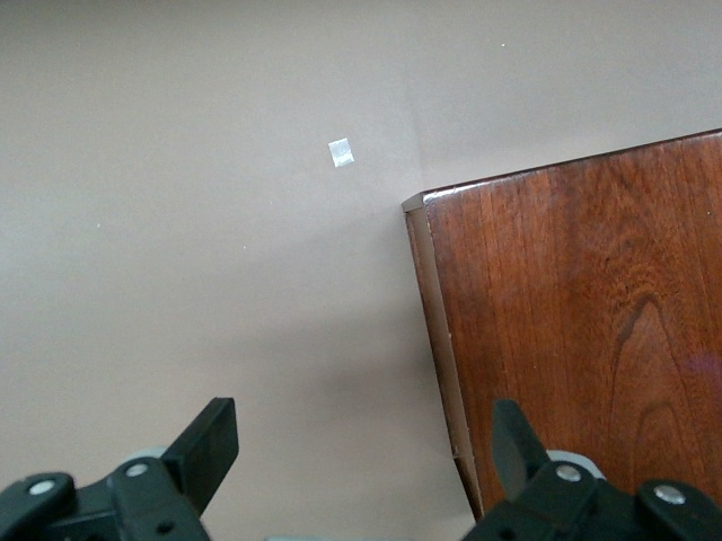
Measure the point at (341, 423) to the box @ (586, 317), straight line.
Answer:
Estimated: 33.8 cm.
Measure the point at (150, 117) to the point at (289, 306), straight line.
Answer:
Estimated: 27.9 cm.
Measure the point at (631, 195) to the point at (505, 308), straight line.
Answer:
Estimated: 12.6 cm.
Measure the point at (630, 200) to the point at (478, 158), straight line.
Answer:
Estimated: 22.4 cm.
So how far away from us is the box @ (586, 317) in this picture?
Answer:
Roughly 33.6 cm.
